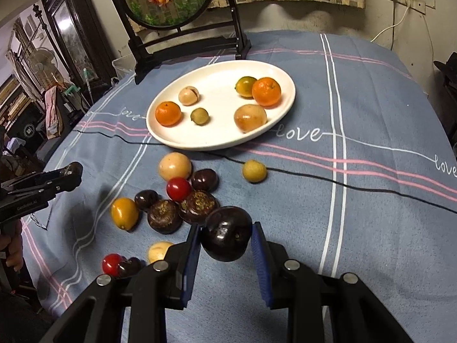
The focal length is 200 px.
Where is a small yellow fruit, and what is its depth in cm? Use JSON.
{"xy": [254, 170], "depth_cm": 22.0}
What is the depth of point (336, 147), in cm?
22.3
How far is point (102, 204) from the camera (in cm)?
27.1
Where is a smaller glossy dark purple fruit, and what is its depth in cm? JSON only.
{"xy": [227, 232], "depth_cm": 11.7}
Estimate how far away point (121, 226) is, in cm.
21.8
